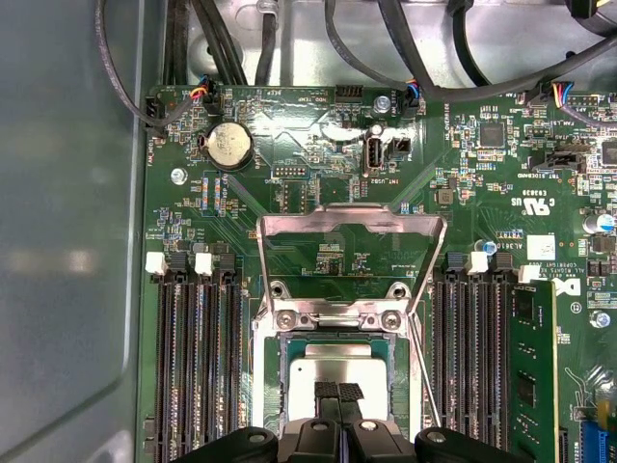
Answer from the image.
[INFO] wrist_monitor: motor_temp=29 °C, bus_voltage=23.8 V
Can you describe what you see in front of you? I'm looking down at a computer motherboard mounted in a metal case, with an open processor socket near the bottom centre and memory slots on both sides of it. A round battery sits toward the upper left, and dark cables run across the top. My black gripper is visible at the bottom edge, in front of the processor.
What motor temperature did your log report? The log reported a motor temperature of 29 °C.
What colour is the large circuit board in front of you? Green
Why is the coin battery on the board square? The coin battery isn't square; it is round.
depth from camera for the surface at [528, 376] Roughly 15.4 cm.
